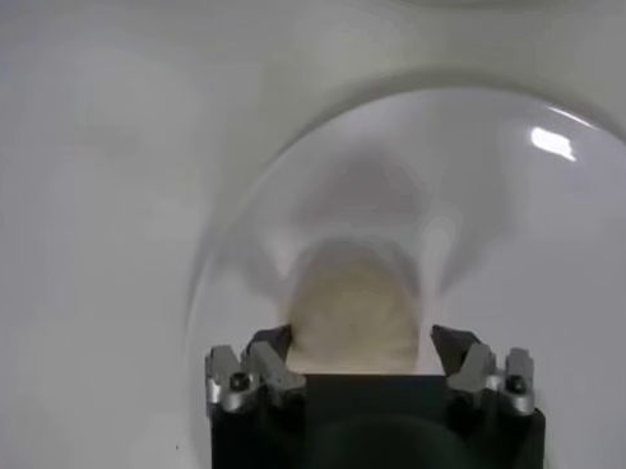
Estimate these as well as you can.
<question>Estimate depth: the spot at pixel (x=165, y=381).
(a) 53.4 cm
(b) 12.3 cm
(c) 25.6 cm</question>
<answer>c</answer>
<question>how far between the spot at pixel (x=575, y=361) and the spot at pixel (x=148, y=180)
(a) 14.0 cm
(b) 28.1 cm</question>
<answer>b</answer>
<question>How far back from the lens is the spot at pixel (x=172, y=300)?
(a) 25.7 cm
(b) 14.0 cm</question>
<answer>a</answer>
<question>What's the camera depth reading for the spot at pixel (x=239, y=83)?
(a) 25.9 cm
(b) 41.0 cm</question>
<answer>a</answer>
